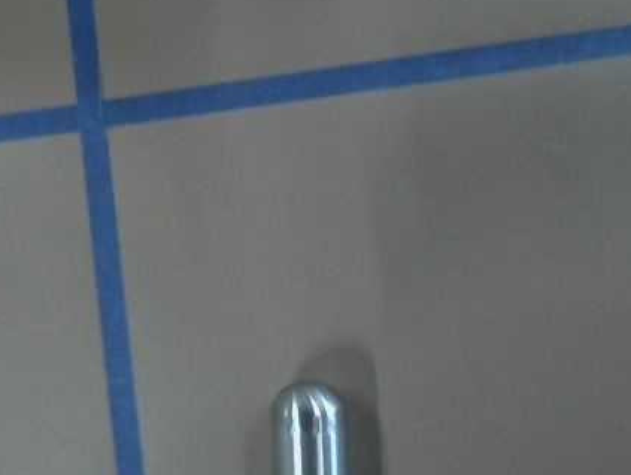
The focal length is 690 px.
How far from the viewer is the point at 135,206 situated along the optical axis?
0.237 m

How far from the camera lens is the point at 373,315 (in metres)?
0.232

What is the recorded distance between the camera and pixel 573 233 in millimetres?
229

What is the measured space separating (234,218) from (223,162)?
0.020m

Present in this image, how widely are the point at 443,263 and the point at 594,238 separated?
0.048 m

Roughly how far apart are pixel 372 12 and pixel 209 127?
67 mm

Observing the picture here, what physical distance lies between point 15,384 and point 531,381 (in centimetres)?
17.5

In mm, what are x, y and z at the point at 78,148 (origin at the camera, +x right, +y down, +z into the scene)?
(-83, -31, 238)

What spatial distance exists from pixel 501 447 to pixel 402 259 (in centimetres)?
6.8

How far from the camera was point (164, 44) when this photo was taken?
23.5 cm

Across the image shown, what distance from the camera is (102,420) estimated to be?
0.782 ft

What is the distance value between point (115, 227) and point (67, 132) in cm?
3.8

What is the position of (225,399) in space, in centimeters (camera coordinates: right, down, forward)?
(-3.0, 5.5, 23.5)

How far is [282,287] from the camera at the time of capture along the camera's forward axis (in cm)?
23.4

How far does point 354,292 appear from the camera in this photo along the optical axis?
23.3 centimetres

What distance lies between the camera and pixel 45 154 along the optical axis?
238mm

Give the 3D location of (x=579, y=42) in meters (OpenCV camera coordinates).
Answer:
(0.085, -0.063, 0.228)

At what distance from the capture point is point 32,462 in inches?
9.45
